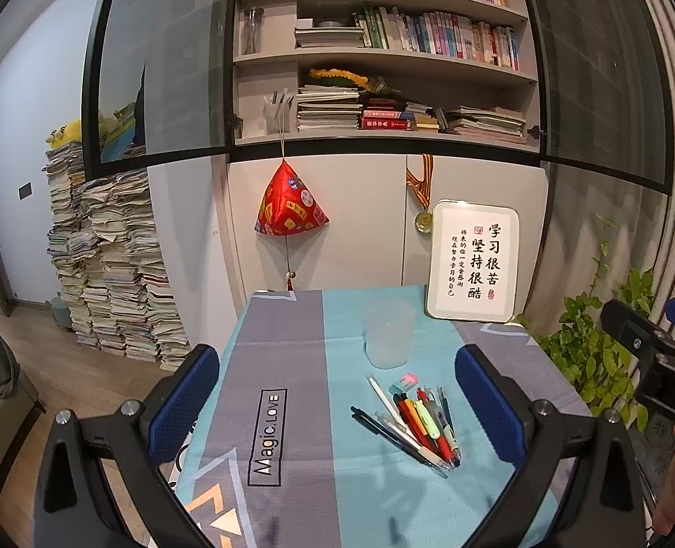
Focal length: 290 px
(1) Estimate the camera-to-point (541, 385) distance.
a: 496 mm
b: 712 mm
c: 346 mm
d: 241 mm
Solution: c
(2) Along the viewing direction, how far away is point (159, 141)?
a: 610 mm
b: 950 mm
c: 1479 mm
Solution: a
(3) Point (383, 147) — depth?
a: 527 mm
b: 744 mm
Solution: b
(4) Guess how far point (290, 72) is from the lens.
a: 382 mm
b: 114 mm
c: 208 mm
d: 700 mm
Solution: d
